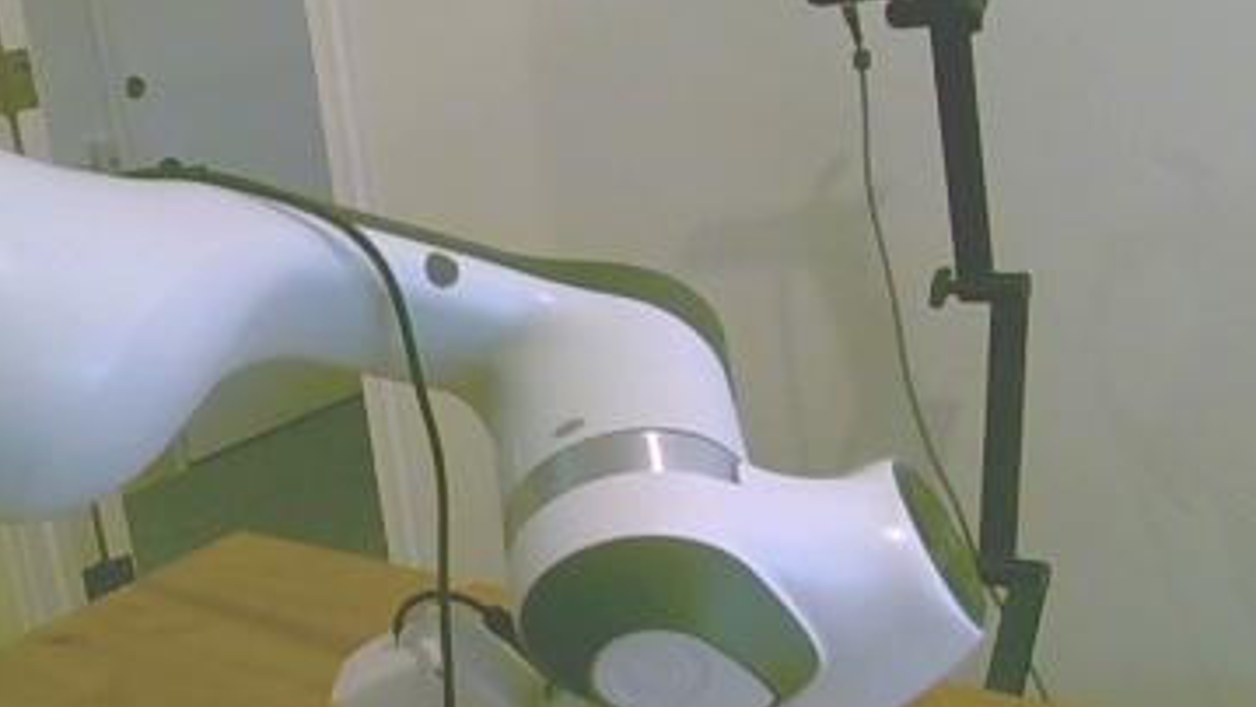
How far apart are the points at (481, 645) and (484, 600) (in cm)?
2.1
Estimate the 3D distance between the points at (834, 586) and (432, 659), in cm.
17.4
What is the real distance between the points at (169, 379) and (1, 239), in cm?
6.3
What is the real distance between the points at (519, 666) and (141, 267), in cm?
26.4
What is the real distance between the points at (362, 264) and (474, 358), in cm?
6.7
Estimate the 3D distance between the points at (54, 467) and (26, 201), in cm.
7.5
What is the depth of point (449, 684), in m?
0.574
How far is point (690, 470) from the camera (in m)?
0.472
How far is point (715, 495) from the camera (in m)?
0.467
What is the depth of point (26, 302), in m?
0.375
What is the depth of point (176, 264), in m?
0.412
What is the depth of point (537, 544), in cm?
47.2
